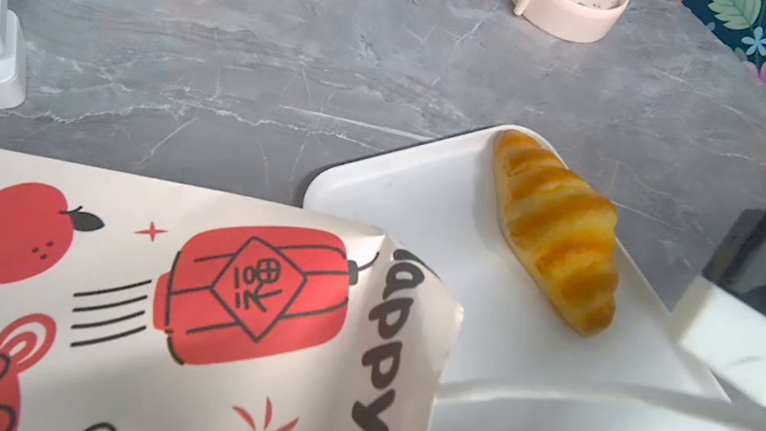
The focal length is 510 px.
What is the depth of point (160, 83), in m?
0.380
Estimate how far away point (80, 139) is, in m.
0.339
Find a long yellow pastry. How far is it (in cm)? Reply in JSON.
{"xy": [556, 219], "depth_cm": 33.5}
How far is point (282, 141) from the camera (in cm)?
37.7
